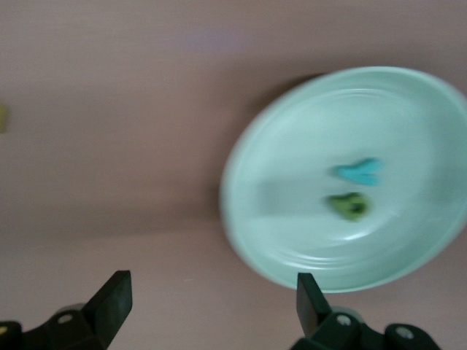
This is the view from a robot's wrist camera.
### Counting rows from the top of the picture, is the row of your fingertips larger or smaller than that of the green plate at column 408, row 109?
larger

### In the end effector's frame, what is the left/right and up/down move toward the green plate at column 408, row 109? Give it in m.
0.141 right, 0.103 up

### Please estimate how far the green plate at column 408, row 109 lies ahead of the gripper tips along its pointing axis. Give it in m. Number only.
0.055

